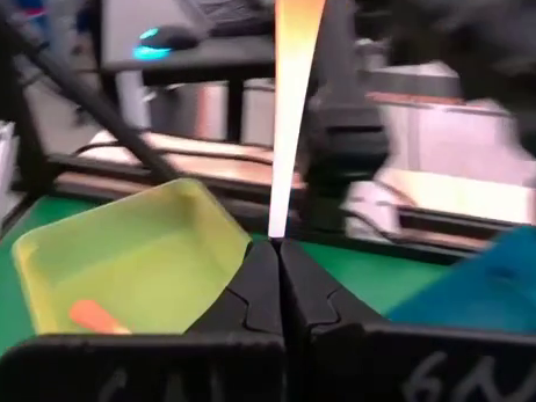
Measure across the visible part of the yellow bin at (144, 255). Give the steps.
Real size ≈ 20.0 cm
Opposite edges: (30, 308), (245, 233)
Size in the image = √((245 − 30)² + (308 − 233)²) = 228 px
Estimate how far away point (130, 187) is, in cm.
48.7
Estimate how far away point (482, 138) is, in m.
2.28
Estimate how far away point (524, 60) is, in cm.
16.0
